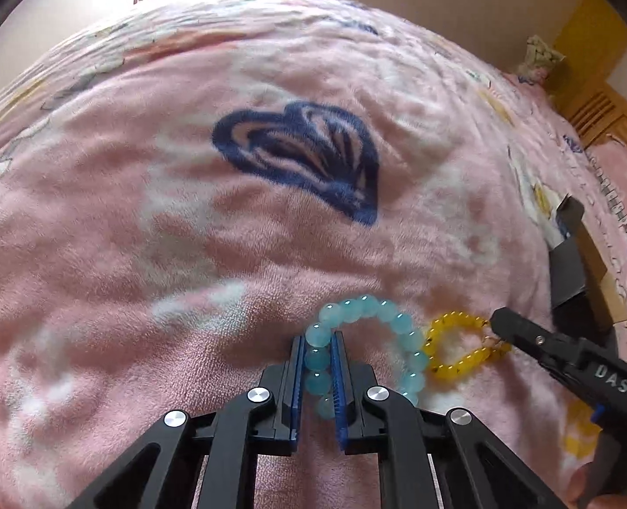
which one is more distant the spot at pixel (512,313) or the spot at pixel (128,115)
Answer: Farther: the spot at pixel (128,115)
Distance between the spot at pixel (137,90) and the spot at pixel (151,339) please
In m, please. No need to be exact.
Answer: Estimated: 0.22 metres.
In terms of distance from the camera, does the spot at pixel (137,90) exceed the spot at pixel (337,269)? (Y/N)
Answer: Y.
